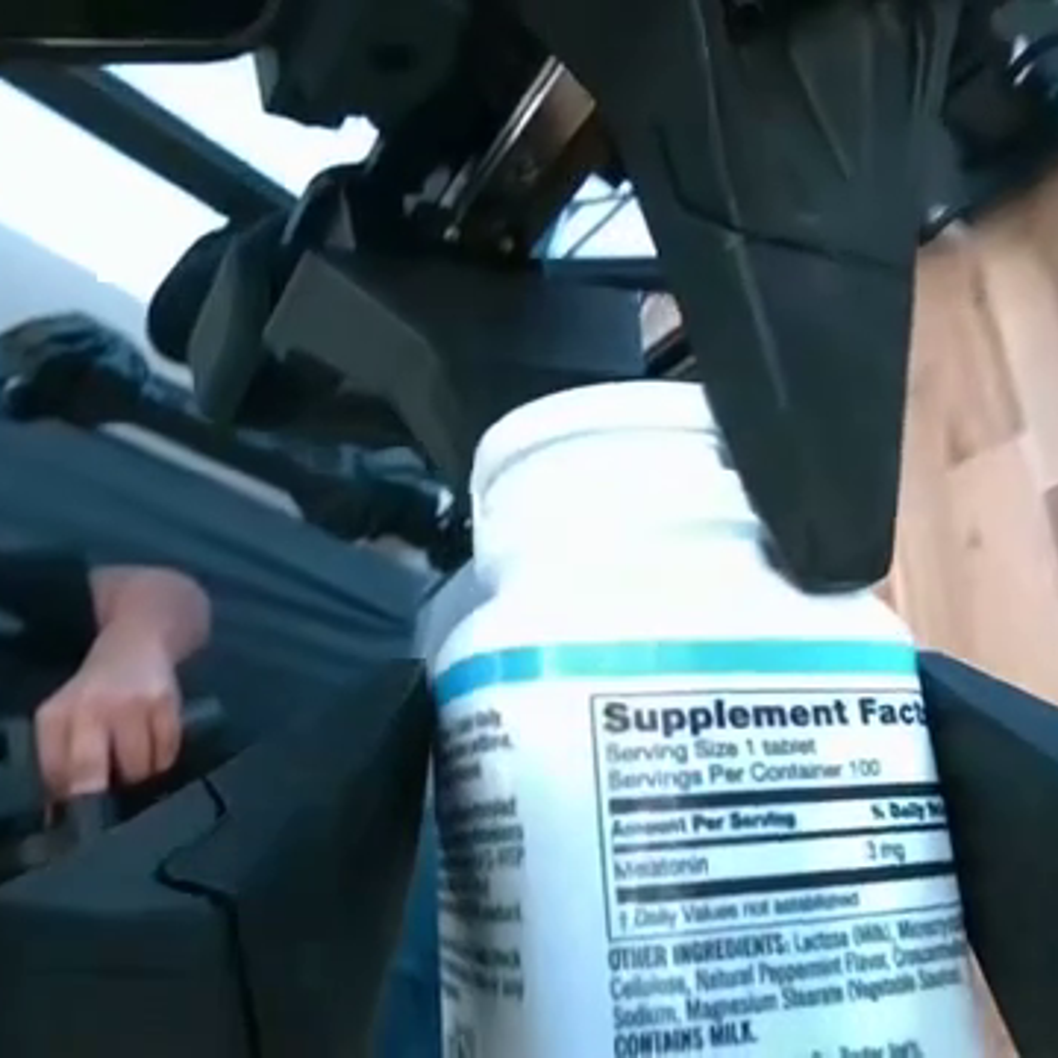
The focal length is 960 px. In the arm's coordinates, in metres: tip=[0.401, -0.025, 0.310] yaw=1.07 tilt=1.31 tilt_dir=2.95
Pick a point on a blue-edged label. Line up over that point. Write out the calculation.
Blue-edged label: pixel (636, 659)
Spot straight below the gripper: (678, 694)
Error right in the picture ≈ 0.013 m, after correcting for the viewing angle (in raw pixels, the point is left of the landing spot)
Error up in the picture ≈ -0.013 m, after correcting for the viewing angle (in raw pixels, the point is above the landing spot)
Picture right, in the arm's axes = (cos(yaw), sin(yaw)) = (cos(1.07), sin(1.07)) = (0.480, 0.877)
Picture up, in the arm's axes = (-sin(yaw), cos(yaw)) = (-0.877, 0.480)
Move = error right · picture right + error up · picture up = 0.013 · (0.480, 0.877) + (-0.013) · (-0.877, 0.480) = (0.018, 0.005) m
Target = tip + move = (0.401, -0.025) + (0.018, 0.005) = (0.419, -0.020) m
Distance to move = √(0.018² + 0.005²) = 0.019 m
Lined up before the move (within 0.02 m)? 0.019 < 0.02, so yes
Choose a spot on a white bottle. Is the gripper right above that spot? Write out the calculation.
White bottle: pixel (700, 891)
Spot straight below the gripper: (678, 694)
Error right in the picture ≈ 0.010 m
Error up in the picture ≈ -0.031 m
Picture right, in the arm's axes = (cos(yaw), sin(yaw)) = (cos(1.07), sin(1.07)) = (0.480, 0.877)
Picture up, in the arm's axes = (-sin(yaw), cos(yaw)) = (-0.877, 0.480)
Move = error right · picture right + error up · picture up = 0.010 · (0.480, 0.877) + (-0.031) · (-0.877, 0.480) = (0.032, -0.006) m
Target = tip + move = (0.401, -0.025) + (0.032, -0.006) = (0.433, -0.031) m
Distance to move = √(0.032² + (-0.006)²) = 0.033 m
Lined up (within 0.02 m)? 0.033 ≥ 0.02, so no
